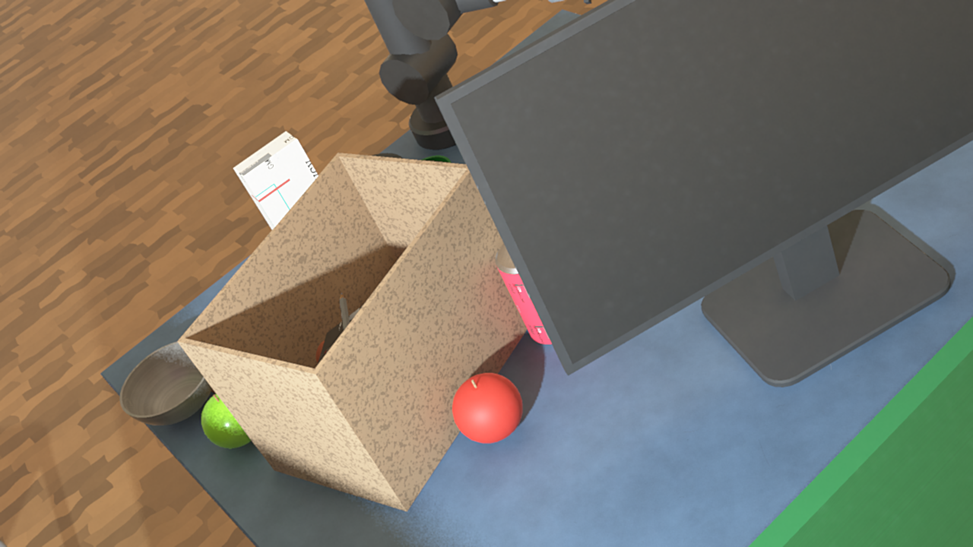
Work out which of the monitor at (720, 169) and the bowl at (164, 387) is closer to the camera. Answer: The monitor
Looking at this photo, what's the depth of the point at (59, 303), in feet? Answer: ~11.6 feet
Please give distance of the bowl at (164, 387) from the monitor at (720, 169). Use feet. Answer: ~2.6 feet
